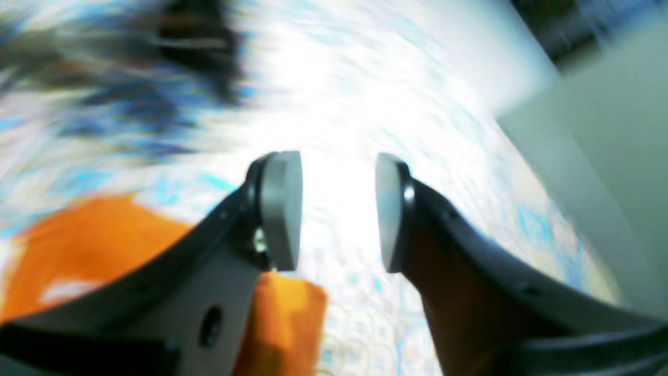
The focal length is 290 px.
the point at (45,162) depth from viewpoint:
207 millimetres
depth to the point at (398,103):
464 millimetres
lens-to-point at (37,31) distance:
236 millimetres
measured depth of the point at (440,124):
504 millimetres
the point at (581,224) distance to camera:
580 millimetres
measured distance the point at (564,151) to the point at (37,31):
773 millimetres
sensor-to-point at (564,151) distance:
555 millimetres
estimated depth of the point at (421,356):
300 millimetres
